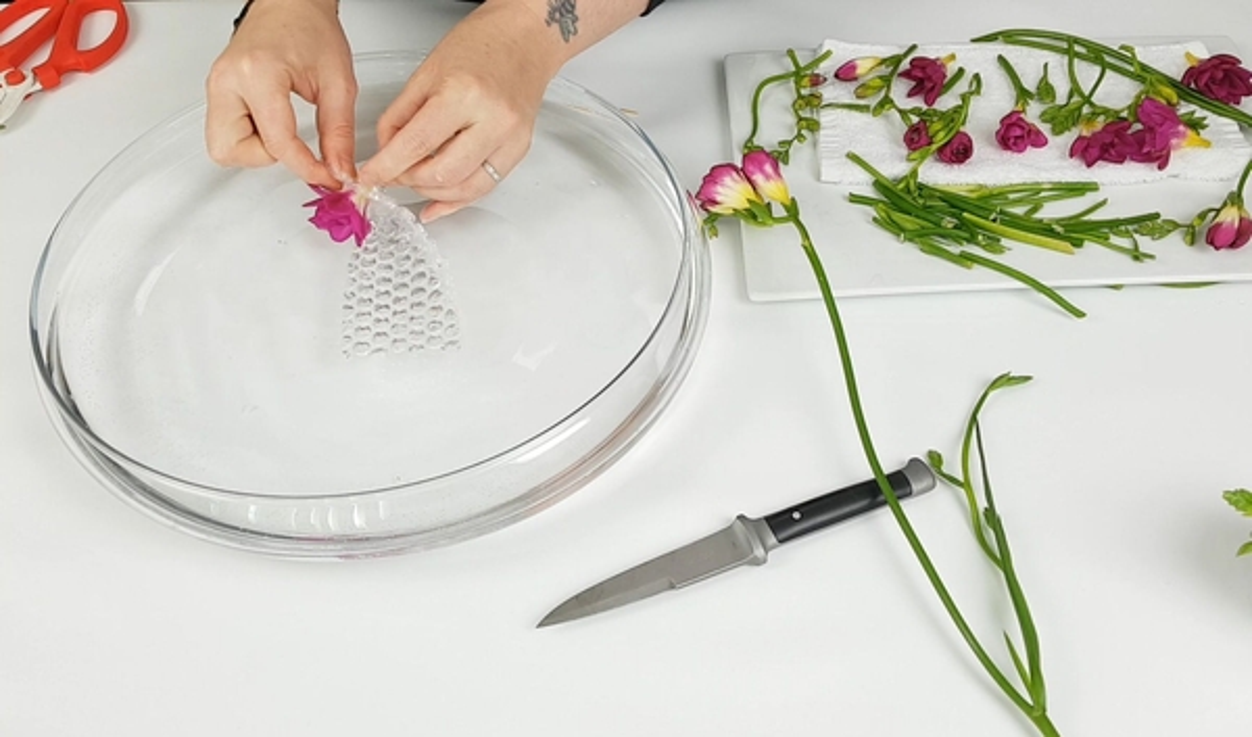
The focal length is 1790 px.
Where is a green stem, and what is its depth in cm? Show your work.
Pixel: (887, 485)
Edges: (787, 205), (1042, 727)
Apparent size = sqrt((1042 - 787)^2 + (727 - 205)^2) = 581 px
True size: about 29.6 cm
Depth = focal length * true size / apparent size = 1790 * 29.6 / 581 = 91.2 cm
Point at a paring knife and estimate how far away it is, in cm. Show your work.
Pixel: (739, 545)
Edges: (539, 625), (931, 470)
Apparent size = sqrt((931 - 539)^2 + (625 - 470)^2) = 422 px
True size: about 22.0 cm
Depth = focal length * true size / apparent size = 1790 * 22.0 / 422 = 93.3 cm
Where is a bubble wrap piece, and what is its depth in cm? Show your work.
Pixel: (397, 289)
Edges: (382, 195), (403, 351)
Apparent size = sqrt((403 - 382)^2 + (351 - 195)^2) = 157 px
True size: about 9.5 cm
Depth = focal length * true size / apparent size = 1790 * 9.5 / 157 = 108.3 cm
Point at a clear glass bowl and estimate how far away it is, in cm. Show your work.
Pixel: (276, 362)
Edges: (38, 374), (708, 293)
Apparent size = sqrt((708 - 38)^2 + (374 - 293)^2) = 675 px
True size: about 39.4 cm
Depth = focal length * true size / apparent size = 1790 * 39.4 / 675 = 104.5 cm
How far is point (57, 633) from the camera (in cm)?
93.0
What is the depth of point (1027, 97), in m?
1.127
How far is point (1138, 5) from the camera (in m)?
1.239
